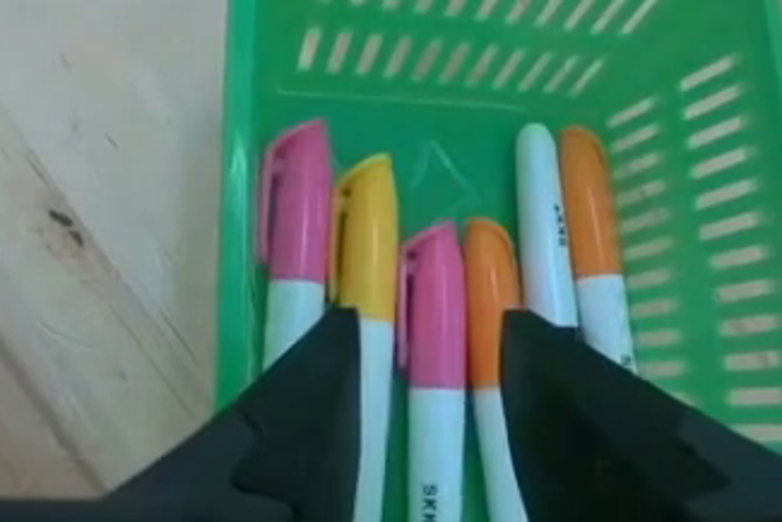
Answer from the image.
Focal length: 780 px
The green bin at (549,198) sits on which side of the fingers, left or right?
Right for the green bin at (549,198).
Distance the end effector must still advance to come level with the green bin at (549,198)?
80mm or so.
